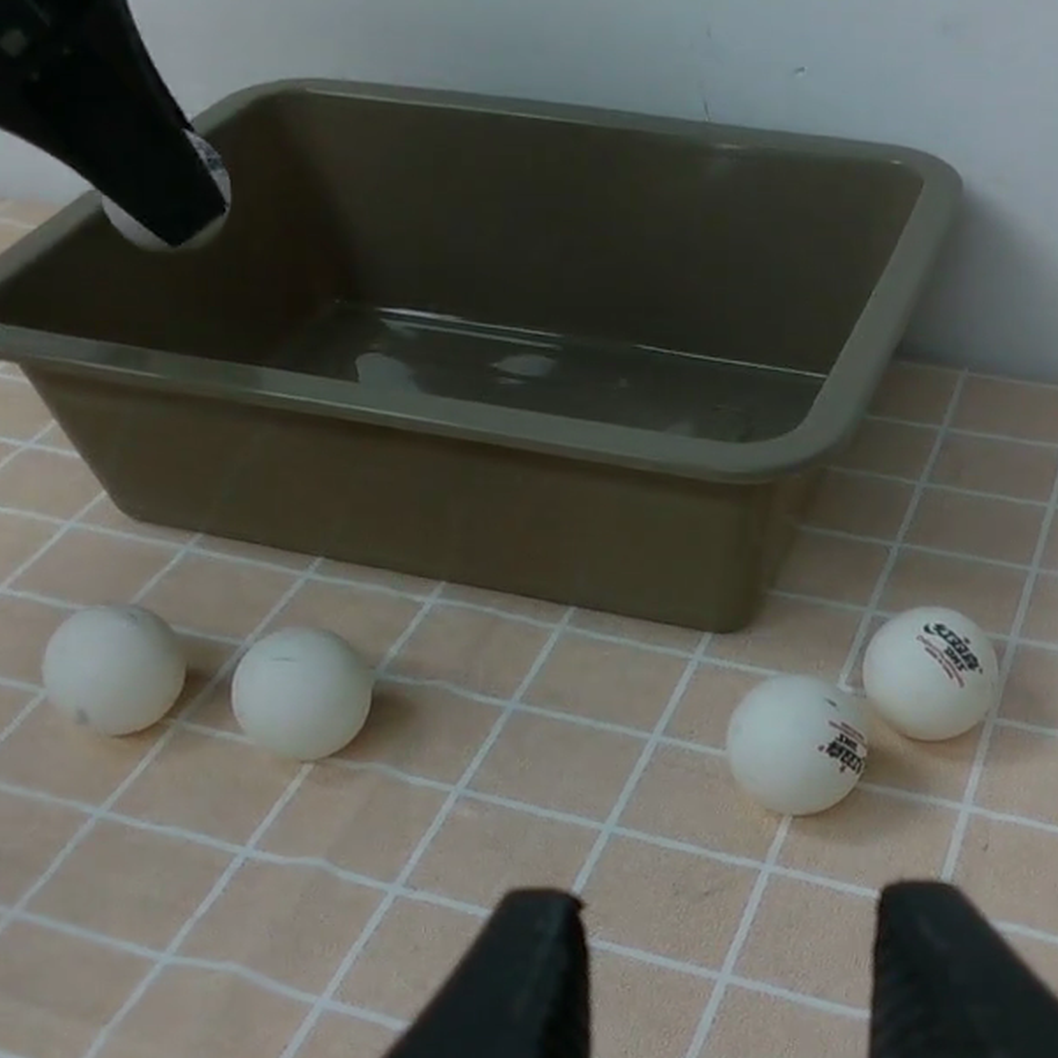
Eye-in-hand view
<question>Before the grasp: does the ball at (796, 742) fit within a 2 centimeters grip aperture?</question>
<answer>Nope.</answer>
